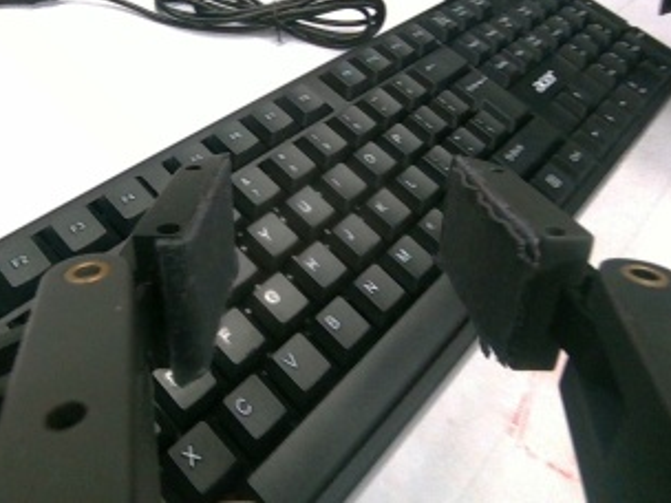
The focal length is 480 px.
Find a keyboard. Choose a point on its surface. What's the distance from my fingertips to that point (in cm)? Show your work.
Where the fingertips would meet: pixel (328, 217), depth ≈ 10.8 cm
Keyboard: pixel (515, 78), depth ≈ 24.5 cm
Ahead = object depth - fingertip depth = 24.5 - 10.8 = 13.7 cm
Right of the fingertips ≈ 10.3 cm
Down from the fingertips ≈ -7.8 cm
Total distance = sqrt(ahead^2 + right^2 + down^2) = sqrt(13.7^2 + 10.3^2 + (-7.8)^2) = 18.8 cm
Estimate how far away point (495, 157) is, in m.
0.207
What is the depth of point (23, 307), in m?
0.139
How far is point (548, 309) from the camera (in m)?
0.083
